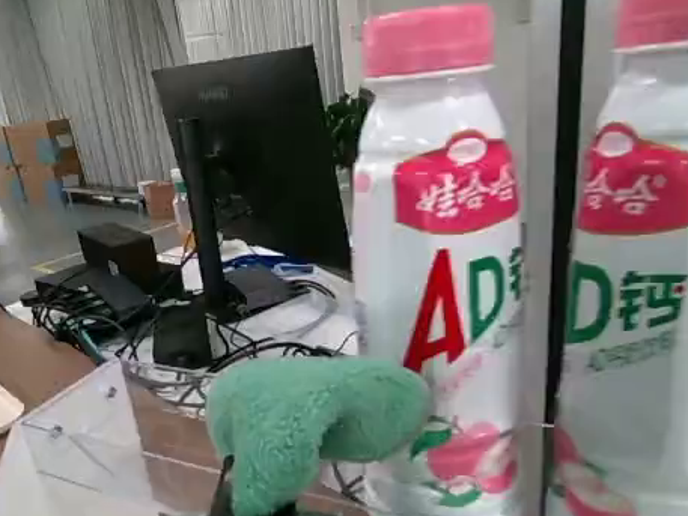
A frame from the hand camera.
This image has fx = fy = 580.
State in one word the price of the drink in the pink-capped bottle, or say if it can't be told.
Unknown
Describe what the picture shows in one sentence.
A fuzzy green cloth is in front of a white bottle with a pink cap and its reflection or a similar bottle beside it, with a black monitor and tangled cables on a desk behind.
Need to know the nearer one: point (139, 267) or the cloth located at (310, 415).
The cloth located at (310, 415)
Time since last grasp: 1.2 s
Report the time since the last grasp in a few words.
1.2 s
